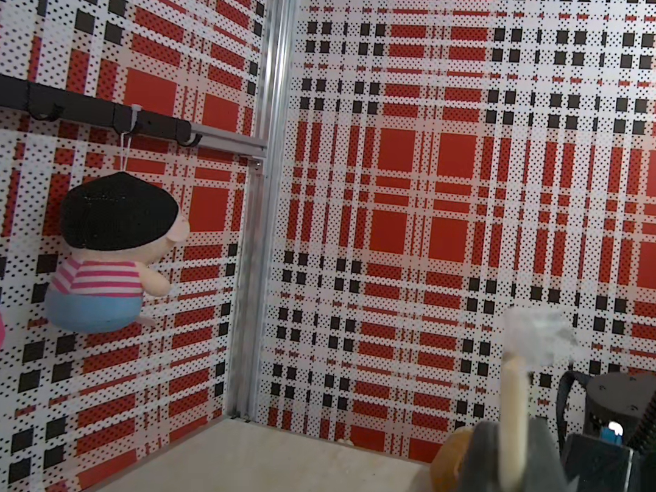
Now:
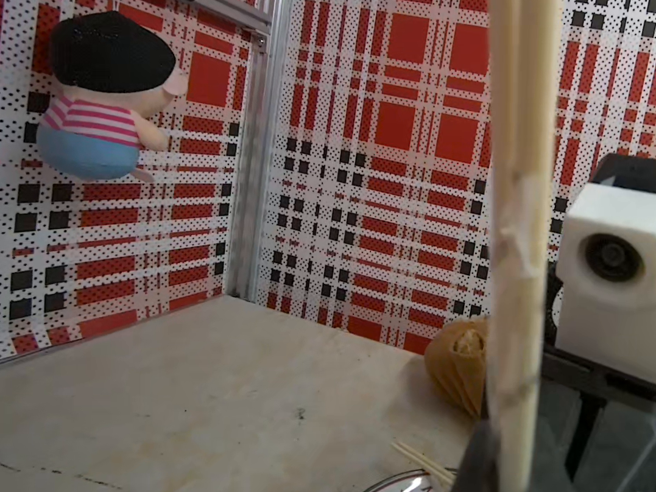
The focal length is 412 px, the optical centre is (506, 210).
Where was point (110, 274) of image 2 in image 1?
[110, 416]
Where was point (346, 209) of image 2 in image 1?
[345, 316]
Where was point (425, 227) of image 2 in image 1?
[423, 328]
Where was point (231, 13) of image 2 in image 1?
[229, 146]
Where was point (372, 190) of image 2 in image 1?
[369, 295]
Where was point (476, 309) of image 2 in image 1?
[479, 408]
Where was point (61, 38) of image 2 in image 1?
[72, 208]
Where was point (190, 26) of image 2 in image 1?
[191, 164]
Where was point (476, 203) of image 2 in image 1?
[471, 300]
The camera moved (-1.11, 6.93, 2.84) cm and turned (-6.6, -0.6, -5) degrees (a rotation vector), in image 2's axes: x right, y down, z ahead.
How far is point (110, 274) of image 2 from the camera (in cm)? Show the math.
In image 1: (110, 416)
Lens distortion: small, but non-square pixels can throw off triangulation
Estimated depth ≈ 57.4 cm
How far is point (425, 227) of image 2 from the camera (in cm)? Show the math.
In image 1: (423, 328)
Lens distortion: small, but non-square pixels can throw off triangulation
Estimated depth ≈ 72.1 cm
